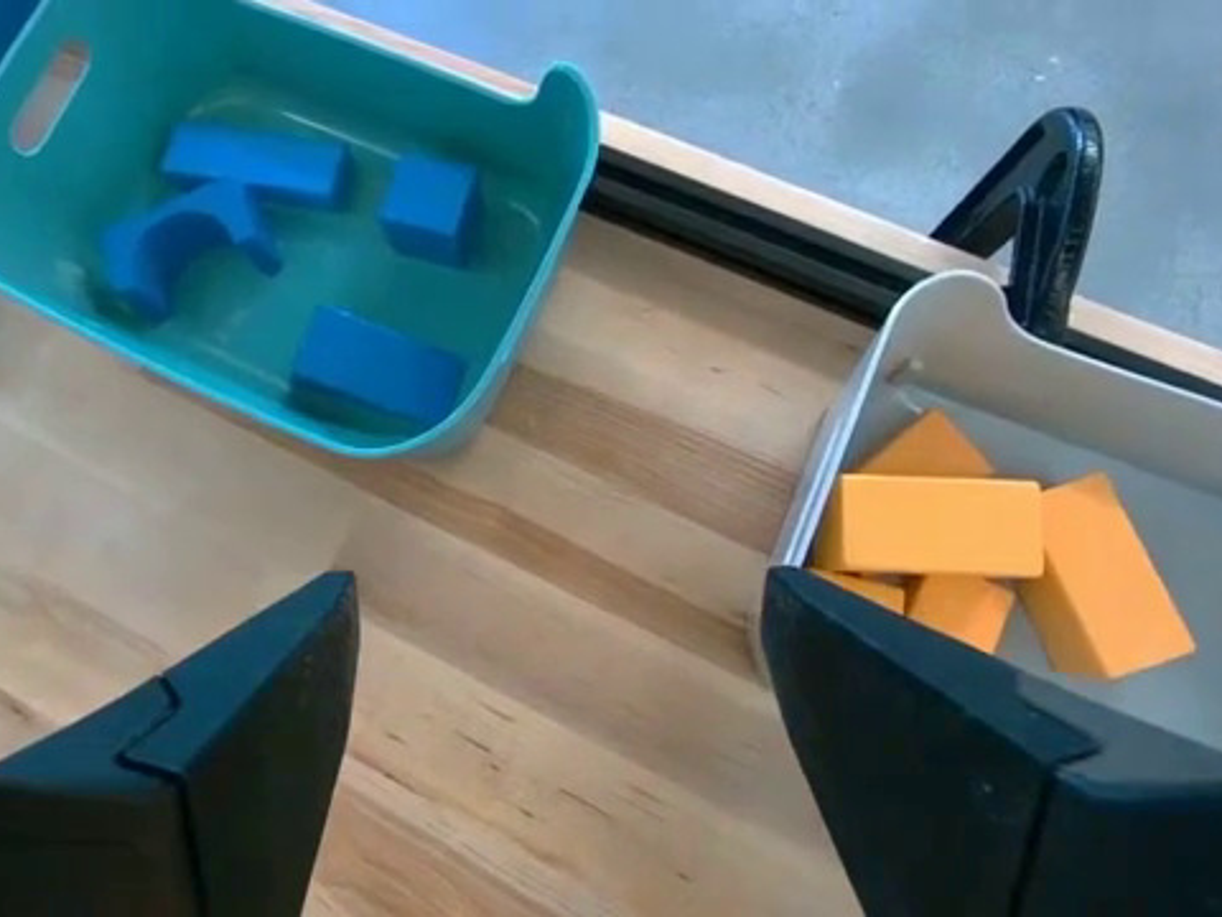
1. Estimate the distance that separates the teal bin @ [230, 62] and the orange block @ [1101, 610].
38.6 cm.
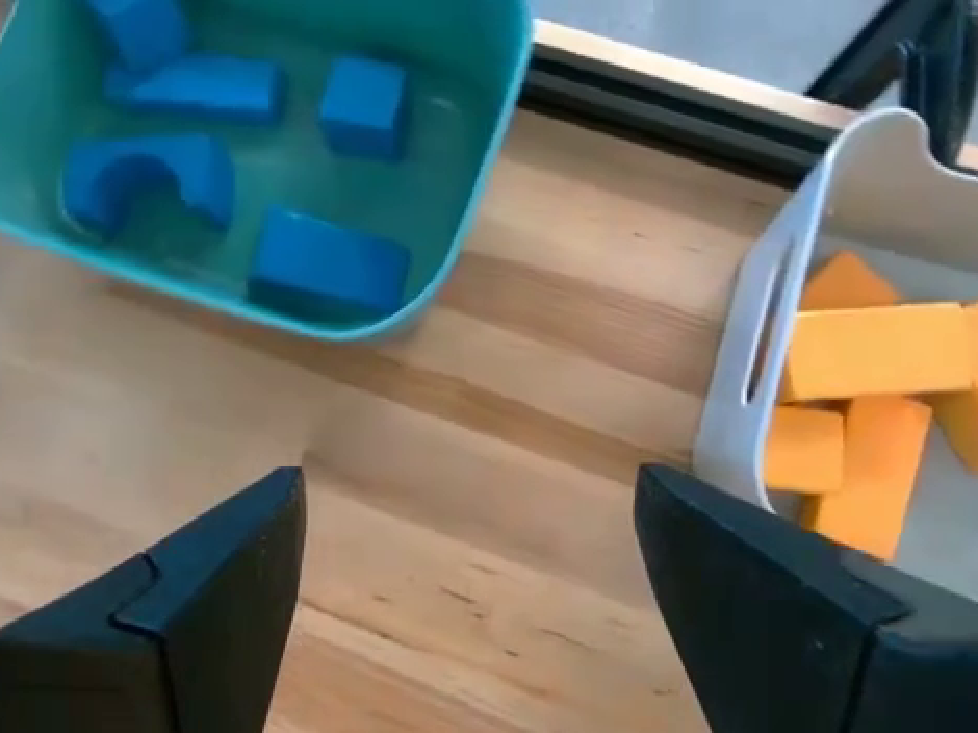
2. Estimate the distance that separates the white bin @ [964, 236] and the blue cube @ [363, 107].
23.7 cm.
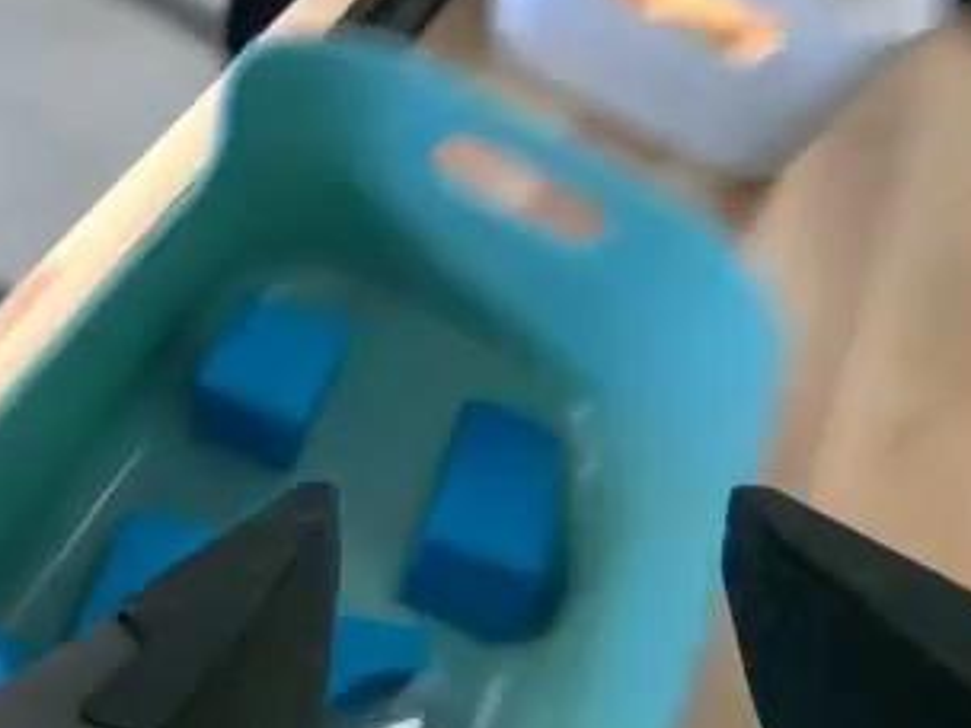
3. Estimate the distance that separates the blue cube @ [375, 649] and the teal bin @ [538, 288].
10.5 cm.
